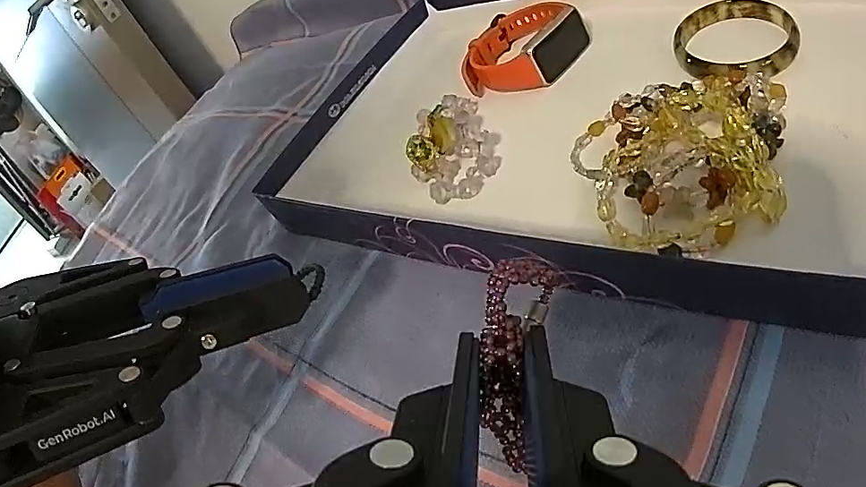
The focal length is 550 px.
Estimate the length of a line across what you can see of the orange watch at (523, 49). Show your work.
True span ≈ 7.1 cm
Edges: (462, 69), (587, 30)
Span in the image = √((587 − 462)² + (69 − 30)²) = 131 px
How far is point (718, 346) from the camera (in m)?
0.154
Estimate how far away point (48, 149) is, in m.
2.559
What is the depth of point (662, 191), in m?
0.189
